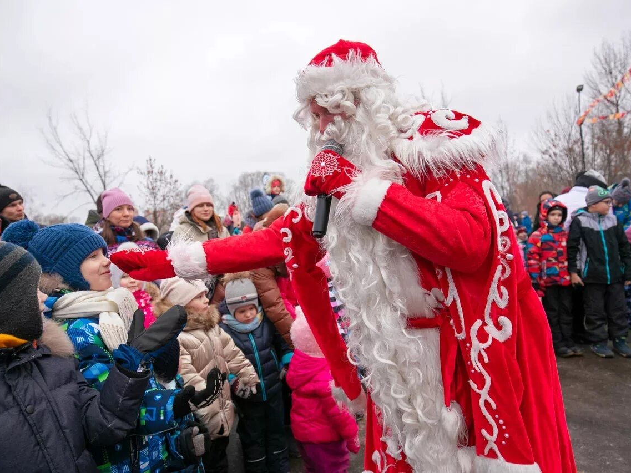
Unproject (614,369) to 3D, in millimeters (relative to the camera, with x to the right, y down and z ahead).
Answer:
(3418, 1519, 5061)

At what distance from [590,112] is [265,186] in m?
9.66

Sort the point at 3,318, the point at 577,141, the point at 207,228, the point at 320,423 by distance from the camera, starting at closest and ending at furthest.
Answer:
the point at 3,318 → the point at 320,423 → the point at 207,228 → the point at 577,141

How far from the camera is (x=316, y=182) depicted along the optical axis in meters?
1.55

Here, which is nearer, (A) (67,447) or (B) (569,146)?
(A) (67,447)

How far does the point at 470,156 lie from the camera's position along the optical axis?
5.08ft

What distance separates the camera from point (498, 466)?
4.81ft

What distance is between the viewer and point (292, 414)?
3.07m

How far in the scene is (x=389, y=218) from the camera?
1.43 meters

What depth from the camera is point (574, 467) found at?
5.77 ft

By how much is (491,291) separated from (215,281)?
9.56 feet

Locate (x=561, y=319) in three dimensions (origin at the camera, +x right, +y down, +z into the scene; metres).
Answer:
(3.17, 1.07, 5.68)

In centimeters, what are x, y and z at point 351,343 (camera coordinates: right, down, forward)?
(14, 43, 175)

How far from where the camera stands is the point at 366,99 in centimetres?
171

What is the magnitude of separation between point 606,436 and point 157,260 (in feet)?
12.9

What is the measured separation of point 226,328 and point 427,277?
2303 millimetres

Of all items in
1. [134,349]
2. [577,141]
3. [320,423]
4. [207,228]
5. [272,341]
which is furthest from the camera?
[577,141]

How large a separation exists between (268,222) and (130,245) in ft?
4.07

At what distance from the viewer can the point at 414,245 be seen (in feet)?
4.70

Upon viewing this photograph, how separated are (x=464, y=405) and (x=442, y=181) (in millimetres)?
821

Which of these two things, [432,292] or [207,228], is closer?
[432,292]

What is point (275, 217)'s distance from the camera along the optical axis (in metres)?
4.22

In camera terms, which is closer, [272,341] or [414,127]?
[414,127]
